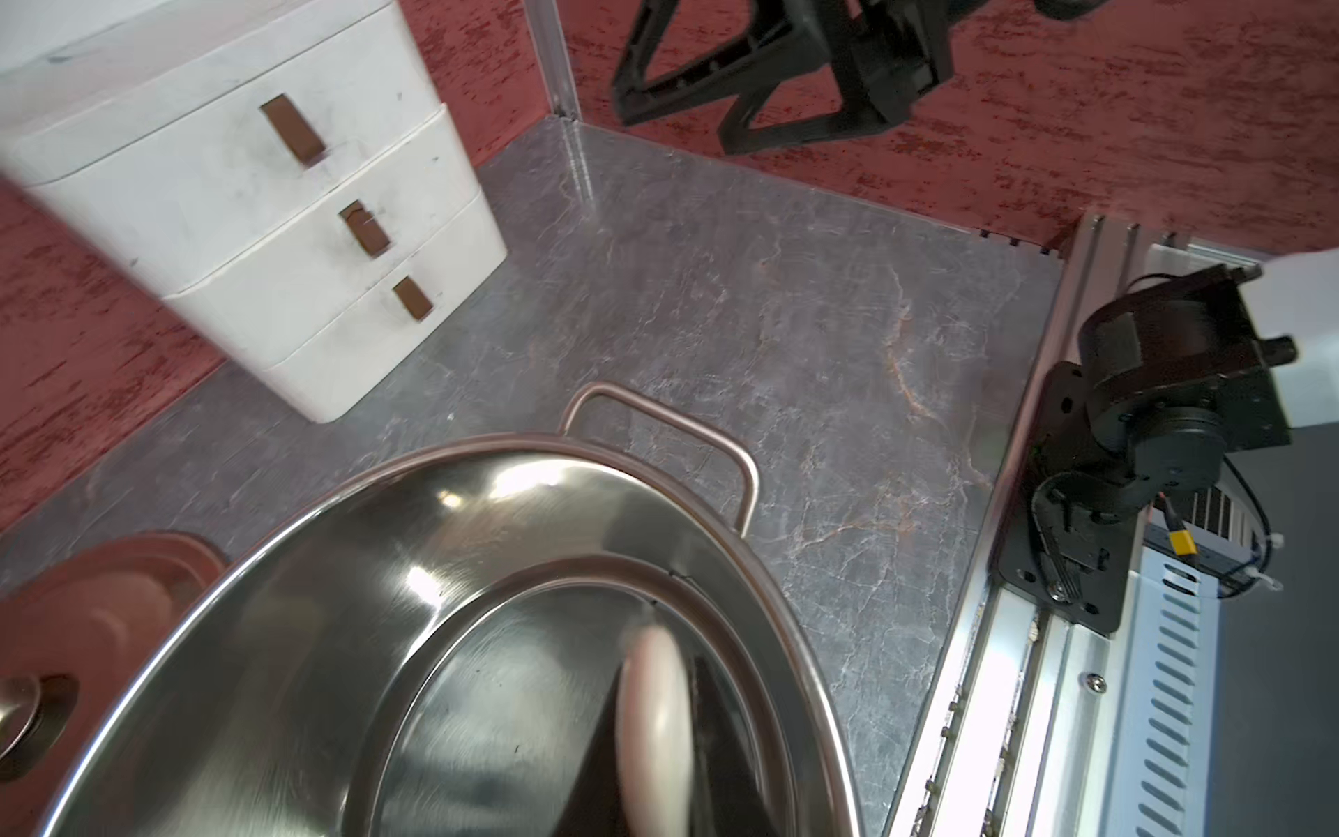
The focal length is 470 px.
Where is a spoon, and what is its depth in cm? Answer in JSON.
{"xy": [652, 724], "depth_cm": 7.2}
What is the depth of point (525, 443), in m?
0.21
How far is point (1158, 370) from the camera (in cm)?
23.0
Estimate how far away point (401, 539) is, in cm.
23.7
